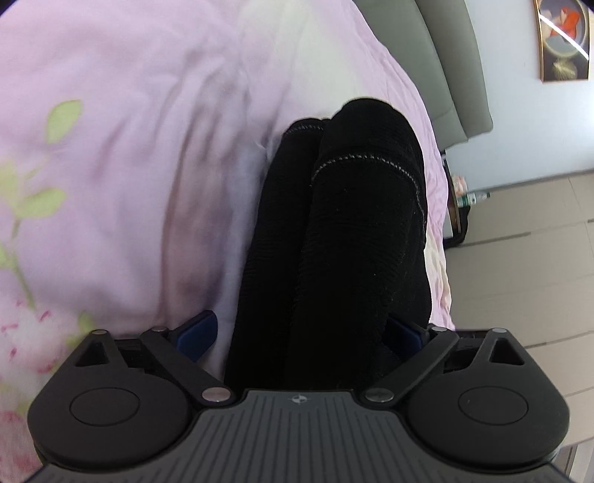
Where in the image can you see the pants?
[345,238]

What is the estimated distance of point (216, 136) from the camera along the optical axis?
164mm

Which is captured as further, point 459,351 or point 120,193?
point 120,193

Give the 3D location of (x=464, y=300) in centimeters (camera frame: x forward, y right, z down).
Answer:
(171.7, 120.4, 40.9)

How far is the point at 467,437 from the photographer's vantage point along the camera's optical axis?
0.038 meters

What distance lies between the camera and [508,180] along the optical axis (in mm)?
1741

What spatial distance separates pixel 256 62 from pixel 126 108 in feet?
0.453

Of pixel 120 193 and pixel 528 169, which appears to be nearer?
pixel 120 193

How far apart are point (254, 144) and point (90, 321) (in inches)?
6.33

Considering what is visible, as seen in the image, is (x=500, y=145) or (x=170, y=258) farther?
(x=500, y=145)

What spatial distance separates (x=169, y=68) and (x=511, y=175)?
2.408 m

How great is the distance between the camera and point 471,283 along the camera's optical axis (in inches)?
68.47

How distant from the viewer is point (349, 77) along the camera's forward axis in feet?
1.359

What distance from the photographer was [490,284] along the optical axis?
64.64 inches

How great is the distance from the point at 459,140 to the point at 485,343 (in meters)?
1.623

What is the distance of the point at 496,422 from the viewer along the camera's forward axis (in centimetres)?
3.9

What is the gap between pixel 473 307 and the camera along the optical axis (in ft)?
5.431

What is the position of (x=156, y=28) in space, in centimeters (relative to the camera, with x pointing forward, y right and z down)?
(11.6, -8.9, -13.5)
